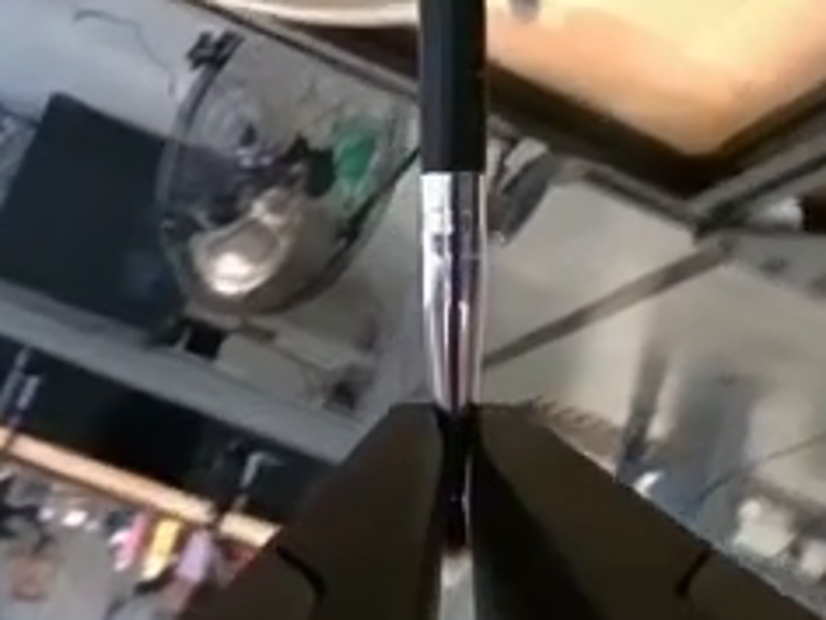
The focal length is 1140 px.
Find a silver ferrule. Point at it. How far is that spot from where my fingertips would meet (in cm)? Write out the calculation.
Where the fingertips would meet: pixel (448, 455), depth: about 11.0 cm
Silver ferrule: pixel (453, 194), depth: about 10.2 cm
Forward = object depth - fingertip depth = 10.2 - 11.0 = -0.8 cm
Right of the fingertips: about 0.0 cm
Down from the fingertips: about -2.5 cm
Distance = sqrt(forward^2 + right^2 + down^2) = sqrt((-0.8)^2 + 0.0^2 + (-2.5)^2) = 2.6 cm
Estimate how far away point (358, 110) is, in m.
1.970
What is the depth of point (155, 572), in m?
2.957
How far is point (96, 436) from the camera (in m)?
2.933
